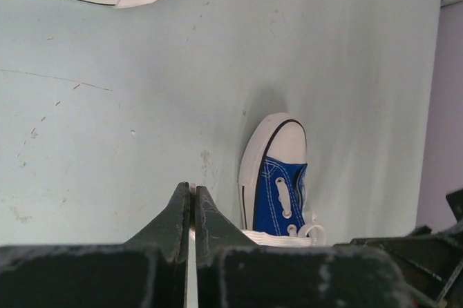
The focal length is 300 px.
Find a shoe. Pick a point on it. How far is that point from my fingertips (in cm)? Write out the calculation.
Where the fingertips would meet: at (193, 191), depth ≈ 14.9 cm
Shoe: at (278, 226), depth ≈ 30.0 cm
Forward = object depth − fingertip depth = 30.0 − 14.9 = 15.1 cm
Right of the fingertips ≈ 8.4 cm
Down from the fingertips ≈ 5.3 cm
Distance = √(forward² + right² + down²) = √(15.1² + 8.4² + 5.3²) = 18.1 cm
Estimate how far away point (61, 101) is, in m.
0.223
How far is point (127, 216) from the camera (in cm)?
26.0
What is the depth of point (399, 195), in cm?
59.5
